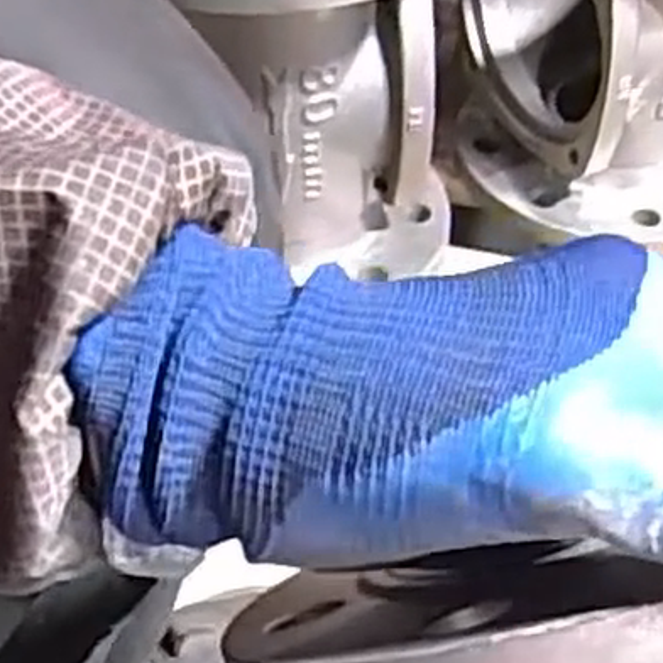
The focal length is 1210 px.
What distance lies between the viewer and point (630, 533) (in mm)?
187

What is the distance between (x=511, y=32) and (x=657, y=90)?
11.1 cm

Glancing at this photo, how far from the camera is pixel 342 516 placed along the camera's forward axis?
0.684 feet

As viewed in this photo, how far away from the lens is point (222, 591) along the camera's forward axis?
0.732m

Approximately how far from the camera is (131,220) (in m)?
0.208

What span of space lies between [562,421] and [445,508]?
24mm

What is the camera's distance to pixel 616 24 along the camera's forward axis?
606 mm

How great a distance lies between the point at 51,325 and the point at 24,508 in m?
0.036

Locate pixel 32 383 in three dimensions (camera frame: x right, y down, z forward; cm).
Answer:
(-4.9, 0.8, 20.4)

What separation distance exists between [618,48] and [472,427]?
46.5cm

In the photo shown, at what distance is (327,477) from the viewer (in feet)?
0.675

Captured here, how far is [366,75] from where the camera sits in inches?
23.84

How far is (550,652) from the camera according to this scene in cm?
20.4

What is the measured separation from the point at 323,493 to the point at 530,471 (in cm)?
3.7

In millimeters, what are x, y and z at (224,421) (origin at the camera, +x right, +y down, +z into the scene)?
(-18, 15, 212)

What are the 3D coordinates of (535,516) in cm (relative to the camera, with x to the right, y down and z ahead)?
(3.2, 2.9, 19.1)

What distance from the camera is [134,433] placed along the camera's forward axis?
0.707ft

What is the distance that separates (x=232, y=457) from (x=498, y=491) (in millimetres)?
48
